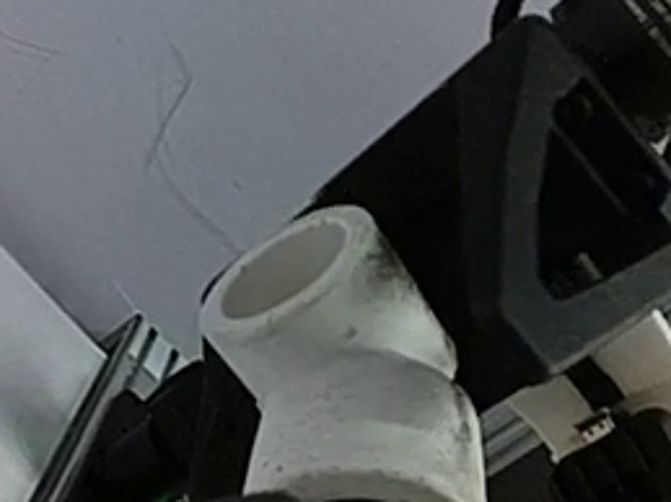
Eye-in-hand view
Query: How far does the camera sit from the point at (154, 291) (millimeters)? Format: JSON
Result: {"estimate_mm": 770}
Query: Compute the depth of the point at (247, 73) in camera coordinates. Use millimeters. Format: JSON
Result: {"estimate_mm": 697}
Query: Find the depth of the point at (664, 231). Use millimeters. Format: JSON
Result: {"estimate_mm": 165}
Query: What is the distance between the camera and the point at (376, 190) (millimeters)? Format: JSON
Result: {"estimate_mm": 200}
